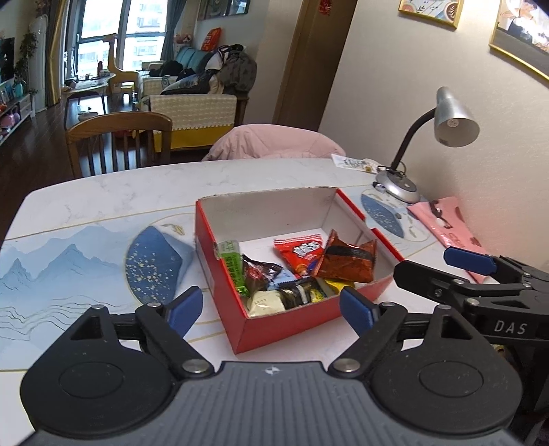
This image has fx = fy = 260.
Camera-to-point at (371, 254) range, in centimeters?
38.1

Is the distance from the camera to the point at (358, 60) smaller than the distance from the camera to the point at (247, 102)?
Yes.

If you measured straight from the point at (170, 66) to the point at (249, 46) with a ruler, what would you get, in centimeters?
158.8

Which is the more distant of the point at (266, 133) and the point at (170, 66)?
point at (170, 66)

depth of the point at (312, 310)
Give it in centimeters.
30.0

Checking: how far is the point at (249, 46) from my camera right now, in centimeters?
188.3

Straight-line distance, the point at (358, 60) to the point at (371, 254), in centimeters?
110.0

